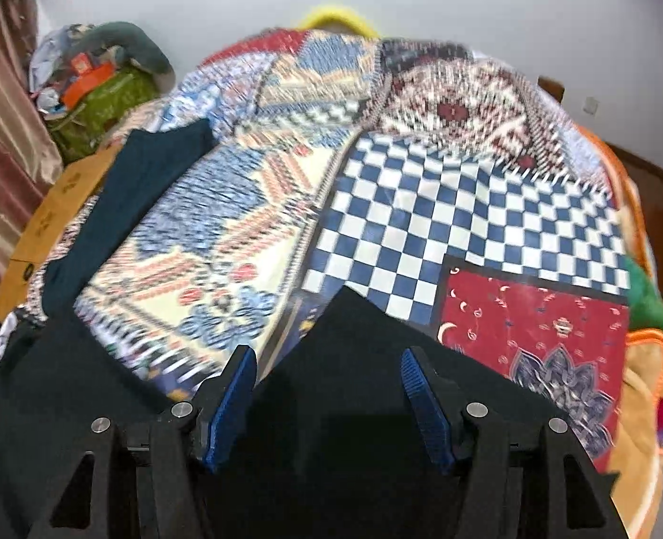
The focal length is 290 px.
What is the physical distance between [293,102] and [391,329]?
33.9 centimetres

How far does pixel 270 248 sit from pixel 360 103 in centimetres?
24.1

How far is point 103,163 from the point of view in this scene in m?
0.521

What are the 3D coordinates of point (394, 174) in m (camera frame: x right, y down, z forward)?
(0.047, -0.070, 0.207)

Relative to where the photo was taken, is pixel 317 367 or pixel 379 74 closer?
pixel 317 367

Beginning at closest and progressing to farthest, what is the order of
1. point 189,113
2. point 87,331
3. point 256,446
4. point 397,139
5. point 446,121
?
point 256,446, point 87,331, point 397,139, point 446,121, point 189,113

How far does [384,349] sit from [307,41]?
21.36 inches

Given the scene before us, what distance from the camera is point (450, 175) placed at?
204 mm

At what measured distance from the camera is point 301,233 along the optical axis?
198mm

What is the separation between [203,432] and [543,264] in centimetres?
22.1

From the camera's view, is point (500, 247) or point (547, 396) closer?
point (547, 396)

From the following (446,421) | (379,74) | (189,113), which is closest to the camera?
(446,421)

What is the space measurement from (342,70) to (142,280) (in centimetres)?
40.0

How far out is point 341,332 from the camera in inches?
6.75

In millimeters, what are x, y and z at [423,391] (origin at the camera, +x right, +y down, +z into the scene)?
(31, 40, 88)

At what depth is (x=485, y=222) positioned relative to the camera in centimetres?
19.5

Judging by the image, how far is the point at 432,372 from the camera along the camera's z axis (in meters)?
0.093

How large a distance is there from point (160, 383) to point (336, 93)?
385 millimetres

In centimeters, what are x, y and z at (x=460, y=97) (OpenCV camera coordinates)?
(14.6, -19.5, 26.8)

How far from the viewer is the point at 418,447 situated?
127mm

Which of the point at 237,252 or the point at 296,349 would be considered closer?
the point at 296,349

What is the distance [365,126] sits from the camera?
28.8 centimetres

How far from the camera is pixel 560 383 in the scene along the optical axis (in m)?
0.138
